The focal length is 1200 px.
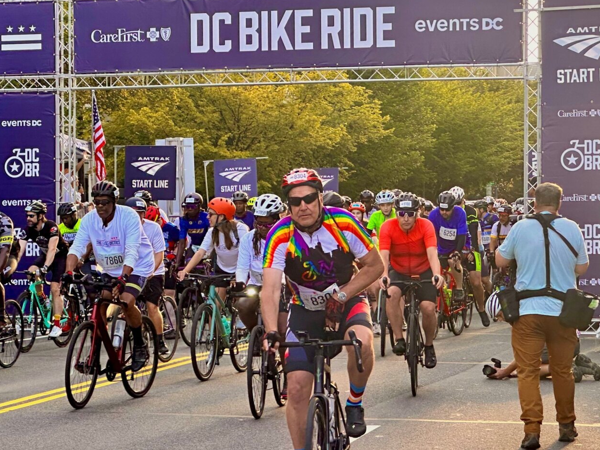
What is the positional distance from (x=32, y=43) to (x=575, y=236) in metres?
14.0

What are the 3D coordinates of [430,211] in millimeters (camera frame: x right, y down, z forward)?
(1892, -191, 17423)

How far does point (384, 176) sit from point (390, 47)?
1653 inches

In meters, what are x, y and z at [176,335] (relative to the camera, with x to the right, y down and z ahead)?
(-1.58, 1.41, 15.23)

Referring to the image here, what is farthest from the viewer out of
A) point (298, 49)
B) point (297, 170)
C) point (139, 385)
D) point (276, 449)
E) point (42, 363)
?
point (298, 49)

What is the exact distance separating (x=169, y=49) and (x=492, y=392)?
11014mm

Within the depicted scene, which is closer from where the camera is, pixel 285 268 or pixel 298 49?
pixel 285 268

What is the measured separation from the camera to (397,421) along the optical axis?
997 centimetres

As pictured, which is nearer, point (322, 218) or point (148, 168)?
point (322, 218)

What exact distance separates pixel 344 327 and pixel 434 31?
13946 mm

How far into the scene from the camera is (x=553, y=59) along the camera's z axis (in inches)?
664

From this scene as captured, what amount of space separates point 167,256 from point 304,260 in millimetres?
12320

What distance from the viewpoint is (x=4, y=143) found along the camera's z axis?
21.2 m

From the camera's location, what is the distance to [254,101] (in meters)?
48.1

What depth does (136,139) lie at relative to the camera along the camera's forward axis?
148 feet

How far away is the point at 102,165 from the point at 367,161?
40213 mm

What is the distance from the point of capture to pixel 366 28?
20.4 m

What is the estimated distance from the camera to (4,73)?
21.1 metres

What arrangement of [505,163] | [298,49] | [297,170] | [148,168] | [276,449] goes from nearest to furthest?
[297,170]
[276,449]
[298,49]
[148,168]
[505,163]

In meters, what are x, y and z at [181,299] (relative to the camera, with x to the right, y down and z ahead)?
(-1.47, 0.92, 14.80)

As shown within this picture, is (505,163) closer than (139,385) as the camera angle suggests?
No

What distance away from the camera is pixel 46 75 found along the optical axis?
20973 mm

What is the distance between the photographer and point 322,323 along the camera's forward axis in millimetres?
6894
